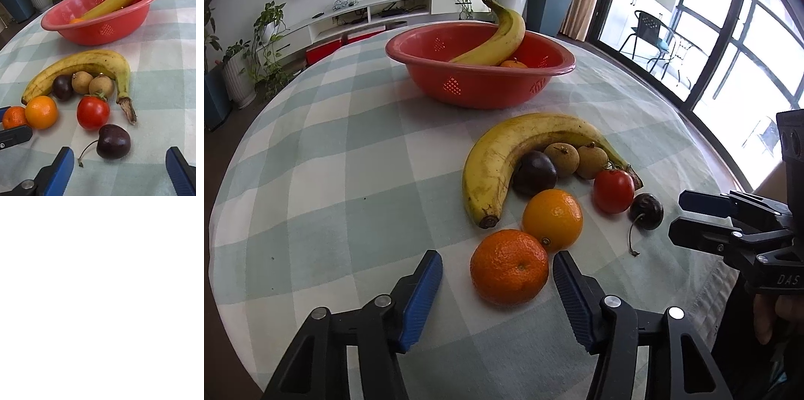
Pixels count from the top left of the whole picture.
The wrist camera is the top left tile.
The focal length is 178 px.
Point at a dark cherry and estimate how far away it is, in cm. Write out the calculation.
Location: (113, 141)
Opposite edges: (99, 129), (106, 159)
Apparent size = √((106 - 99)² + (159 - 129)²) = 31 px
True size ≈ 2.5 cm
Depth = focal length × true size / apparent size = 178 × 2.5 / 31 = 14.4 cm
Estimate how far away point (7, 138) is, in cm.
14.4
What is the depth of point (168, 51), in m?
0.205
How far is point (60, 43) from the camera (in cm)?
29.7
